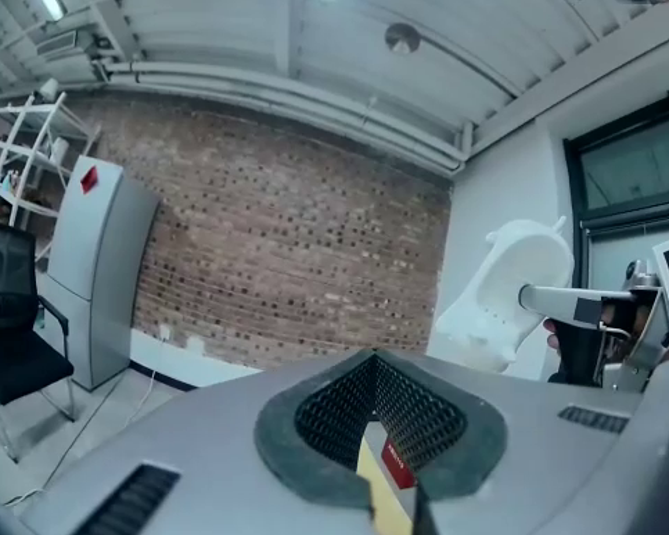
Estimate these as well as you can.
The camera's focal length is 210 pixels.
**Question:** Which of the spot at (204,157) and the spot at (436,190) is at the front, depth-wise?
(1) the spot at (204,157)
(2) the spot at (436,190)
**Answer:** (1)

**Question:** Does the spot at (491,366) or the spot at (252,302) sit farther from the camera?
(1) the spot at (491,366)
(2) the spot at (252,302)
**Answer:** (2)

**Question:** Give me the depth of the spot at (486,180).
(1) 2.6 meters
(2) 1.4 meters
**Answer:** (2)

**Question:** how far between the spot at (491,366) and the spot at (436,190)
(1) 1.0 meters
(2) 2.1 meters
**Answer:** (2)

